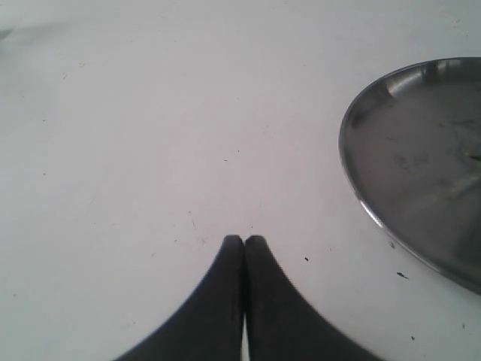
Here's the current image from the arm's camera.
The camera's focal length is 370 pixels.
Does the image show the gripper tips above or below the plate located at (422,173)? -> Below.
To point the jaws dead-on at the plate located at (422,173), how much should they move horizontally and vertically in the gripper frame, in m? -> Right by 0.137 meters / down by 0.034 meters.
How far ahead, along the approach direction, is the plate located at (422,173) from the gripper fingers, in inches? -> Roughly 6.4 inches.
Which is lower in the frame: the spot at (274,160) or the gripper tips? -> The gripper tips.
